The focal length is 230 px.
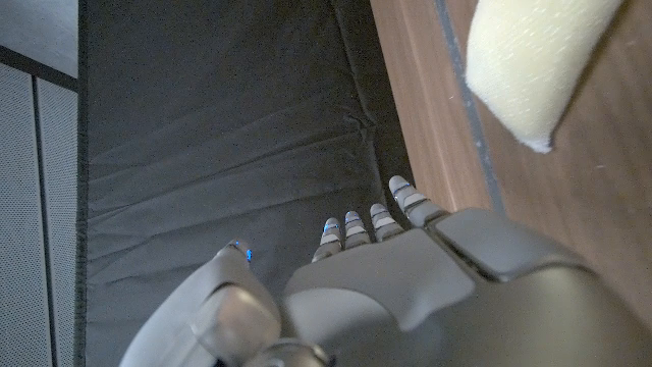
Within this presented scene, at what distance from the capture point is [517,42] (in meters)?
0.117

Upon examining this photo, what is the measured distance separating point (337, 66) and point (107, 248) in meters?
0.693

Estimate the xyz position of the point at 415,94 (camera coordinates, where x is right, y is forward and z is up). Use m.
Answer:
(0.148, 0.356, 0.137)

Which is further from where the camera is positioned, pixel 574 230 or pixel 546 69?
pixel 574 230

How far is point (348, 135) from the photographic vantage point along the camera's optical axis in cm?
48.1

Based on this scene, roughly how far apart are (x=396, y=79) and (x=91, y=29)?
94.3 cm

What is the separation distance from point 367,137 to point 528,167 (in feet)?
1.074

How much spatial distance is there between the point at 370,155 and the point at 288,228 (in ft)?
0.728

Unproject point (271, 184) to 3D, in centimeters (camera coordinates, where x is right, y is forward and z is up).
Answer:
(-10.9, 50.1, 1.1)

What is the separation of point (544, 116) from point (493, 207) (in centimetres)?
11.5

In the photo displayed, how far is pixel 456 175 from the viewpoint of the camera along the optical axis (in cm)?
27.7

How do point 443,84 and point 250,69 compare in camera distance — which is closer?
point 443,84

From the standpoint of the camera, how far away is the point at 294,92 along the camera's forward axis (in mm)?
518

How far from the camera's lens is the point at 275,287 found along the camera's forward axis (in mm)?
470

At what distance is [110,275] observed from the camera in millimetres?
554

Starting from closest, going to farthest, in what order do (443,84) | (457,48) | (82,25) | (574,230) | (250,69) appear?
(574,230), (457,48), (443,84), (250,69), (82,25)

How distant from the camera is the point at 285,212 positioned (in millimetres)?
486

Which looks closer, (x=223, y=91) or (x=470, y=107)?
(x=470, y=107)

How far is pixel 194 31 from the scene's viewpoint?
2.008 feet

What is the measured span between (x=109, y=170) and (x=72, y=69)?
1.090m

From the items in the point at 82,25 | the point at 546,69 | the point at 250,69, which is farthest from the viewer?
the point at 82,25

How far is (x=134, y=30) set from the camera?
66.4cm

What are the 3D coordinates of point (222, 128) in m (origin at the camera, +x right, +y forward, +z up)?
(-0.237, 0.547, 0.134)
